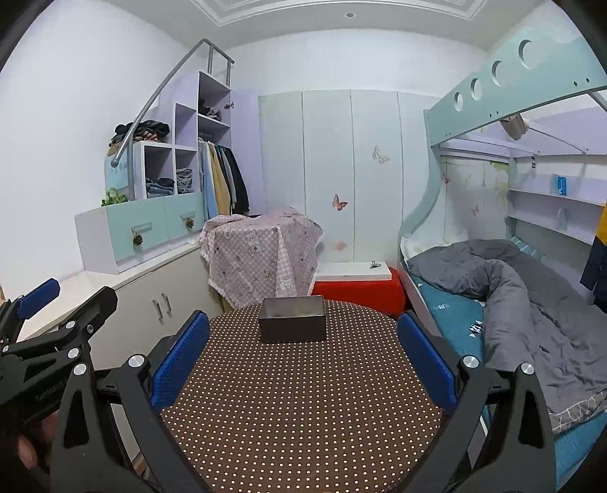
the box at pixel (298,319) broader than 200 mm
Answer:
No
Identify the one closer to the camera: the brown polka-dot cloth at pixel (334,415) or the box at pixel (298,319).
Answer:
The brown polka-dot cloth
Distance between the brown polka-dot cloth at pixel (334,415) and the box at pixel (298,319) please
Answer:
About 216 mm
